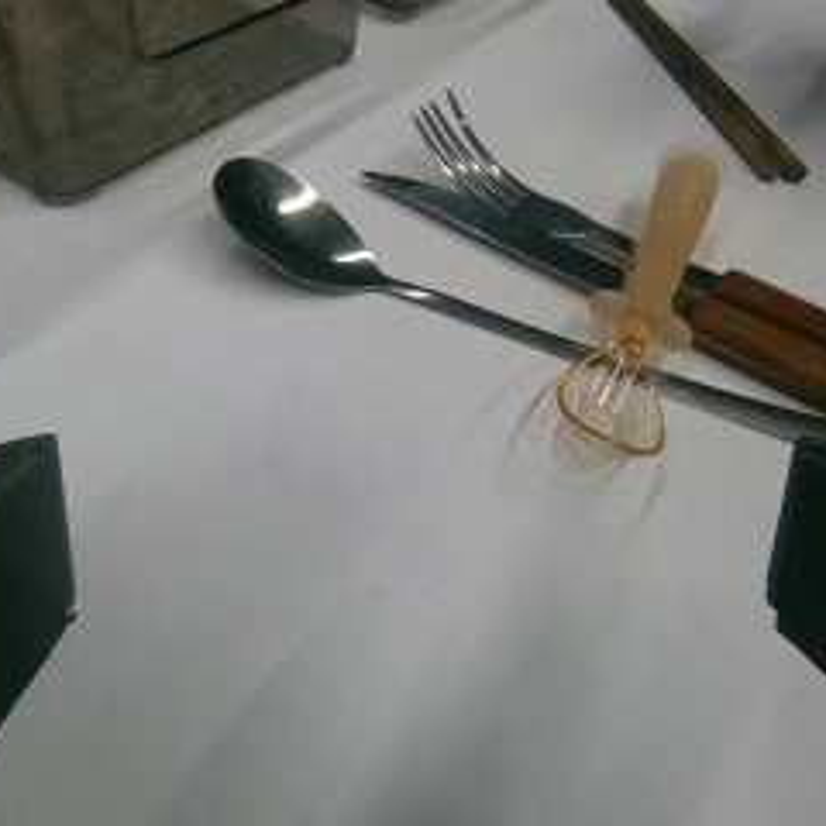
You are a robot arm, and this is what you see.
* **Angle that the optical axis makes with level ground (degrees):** 49 degrees
